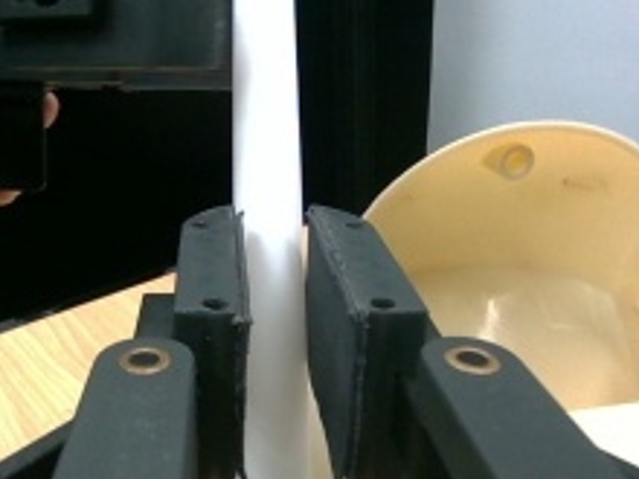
Of the spot at pixel (501,169) and the spot at pixel (631,117), which one is farther from the camera? Answer in JSON. -> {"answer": "spot at pixel (631,117)"}
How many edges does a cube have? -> 12 edges
How far does the camera sit from the white tube at (265,233)? Give it in centimeters. Answer in JSON. -> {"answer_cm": 9.7}
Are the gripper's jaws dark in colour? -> Yes, they are
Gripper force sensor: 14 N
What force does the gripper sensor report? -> 14 N
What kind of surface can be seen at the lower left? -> Light wood-grain surface
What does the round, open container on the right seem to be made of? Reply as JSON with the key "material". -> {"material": "plastic"}
